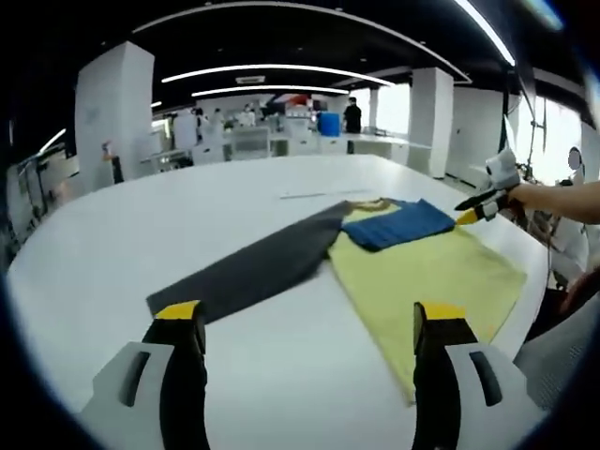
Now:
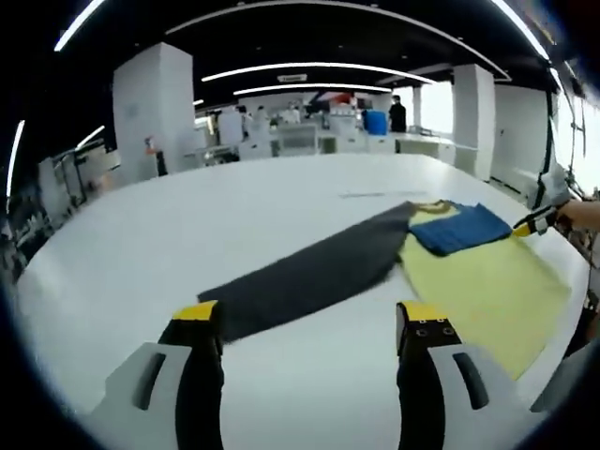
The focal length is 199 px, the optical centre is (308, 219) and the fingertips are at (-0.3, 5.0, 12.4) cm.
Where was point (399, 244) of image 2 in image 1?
[330, 242]
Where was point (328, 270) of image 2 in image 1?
[260, 268]
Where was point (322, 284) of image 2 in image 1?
[253, 281]
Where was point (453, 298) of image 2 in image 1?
[388, 291]
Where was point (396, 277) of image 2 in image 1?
[324, 274]
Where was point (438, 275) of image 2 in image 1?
[370, 269]
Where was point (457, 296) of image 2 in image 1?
[392, 289]
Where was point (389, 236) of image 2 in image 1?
[320, 235]
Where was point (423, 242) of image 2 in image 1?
[355, 239]
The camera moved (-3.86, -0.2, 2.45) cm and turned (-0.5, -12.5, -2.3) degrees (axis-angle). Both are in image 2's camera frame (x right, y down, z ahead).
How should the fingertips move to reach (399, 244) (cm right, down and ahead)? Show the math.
In image 1: (330, 242)
Lens distortion: too large to triangulate
Estimated depth ≈ 30.2 cm
Right of the camera ≈ 15.0 cm
Down from the camera ≈ 4.0 cm
Offset = (right, down, depth) − fingertips = (15.0, 4.0, 30.2) − (-0.3, 5.0, 12.4) = (15.3, -1.0, 17.8) cm
Is that point where the fingertips would close? no
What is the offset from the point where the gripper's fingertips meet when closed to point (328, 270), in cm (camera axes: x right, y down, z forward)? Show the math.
In image 1: (260, 268)
Lens distortion: too large to triangulate
Estimated depth ≈ 26.9 cm
Right of the camera = (x − centre x) × depth ÷ focal length = (328 − 308) × 26.9 ÷ 199 = 2.7 cm
Down from the camera = (y − centre y) × depth ÷ focal length = (270 − 219) × 26.9 ÷ 199 = 6.9 cm
Offset = (right, down, depth) − fingertips = (2.7, 6.9, 26.9) − (-0.3, 5.0, 12.4) = (3.0, 1.9, 14.5) cm
Is that point where the fingertips would close? no
